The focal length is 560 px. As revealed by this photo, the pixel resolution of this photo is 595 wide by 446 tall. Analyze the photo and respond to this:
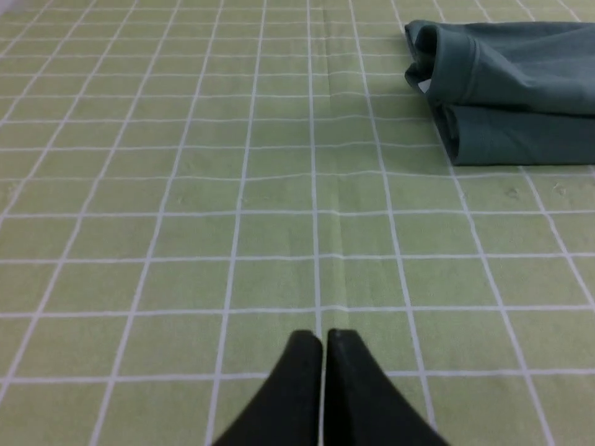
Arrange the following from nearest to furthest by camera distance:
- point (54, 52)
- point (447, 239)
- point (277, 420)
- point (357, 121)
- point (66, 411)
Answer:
1. point (277, 420)
2. point (66, 411)
3. point (447, 239)
4. point (357, 121)
5. point (54, 52)

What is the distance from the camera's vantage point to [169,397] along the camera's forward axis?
0.25 metres

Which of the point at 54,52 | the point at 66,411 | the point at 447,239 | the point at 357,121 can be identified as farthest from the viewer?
the point at 54,52

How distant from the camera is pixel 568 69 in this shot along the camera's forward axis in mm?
413

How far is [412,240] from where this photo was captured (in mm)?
329

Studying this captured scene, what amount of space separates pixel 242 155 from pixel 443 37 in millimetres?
159

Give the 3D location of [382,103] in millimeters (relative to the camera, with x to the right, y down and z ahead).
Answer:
(70, -99, 459)

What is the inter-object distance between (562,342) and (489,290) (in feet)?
0.14

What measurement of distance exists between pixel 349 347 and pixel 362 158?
0.987 feet

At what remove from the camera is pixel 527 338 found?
0.27 m

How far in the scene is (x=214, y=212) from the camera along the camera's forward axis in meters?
0.35

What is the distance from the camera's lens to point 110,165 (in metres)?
0.39

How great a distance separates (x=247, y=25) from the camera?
0.59 m

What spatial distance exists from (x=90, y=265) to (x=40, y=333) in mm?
49

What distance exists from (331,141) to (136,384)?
22.9 centimetres

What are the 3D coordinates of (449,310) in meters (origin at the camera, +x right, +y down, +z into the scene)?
(0.079, 0.045, 0.288)

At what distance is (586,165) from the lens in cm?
38.5

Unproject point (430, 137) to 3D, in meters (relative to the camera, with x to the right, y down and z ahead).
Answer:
(0.100, -0.064, 0.418)

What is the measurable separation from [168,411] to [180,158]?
201 millimetres

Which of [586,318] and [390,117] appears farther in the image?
[390,117]

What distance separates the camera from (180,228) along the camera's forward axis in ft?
1.12

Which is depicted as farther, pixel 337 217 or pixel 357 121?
pixel 357 121

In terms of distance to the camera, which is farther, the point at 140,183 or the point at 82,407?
the point at 140,183
